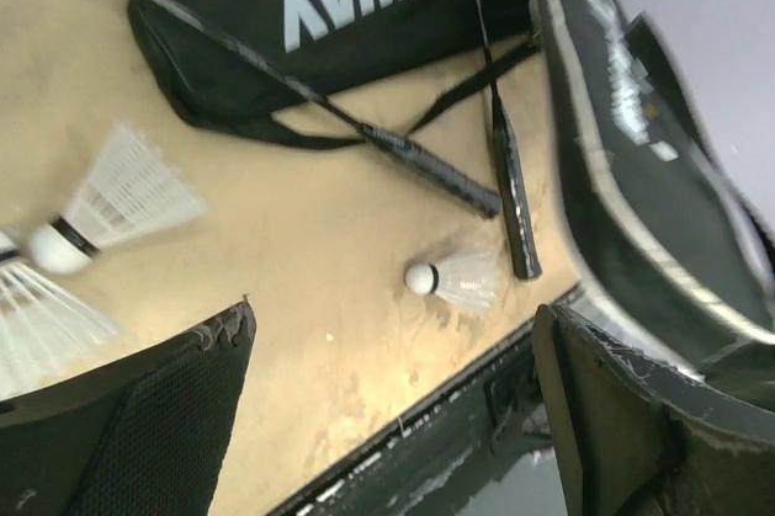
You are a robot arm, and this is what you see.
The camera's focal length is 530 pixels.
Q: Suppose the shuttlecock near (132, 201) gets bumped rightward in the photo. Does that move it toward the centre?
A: yes
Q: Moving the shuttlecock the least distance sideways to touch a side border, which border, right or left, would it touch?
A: left
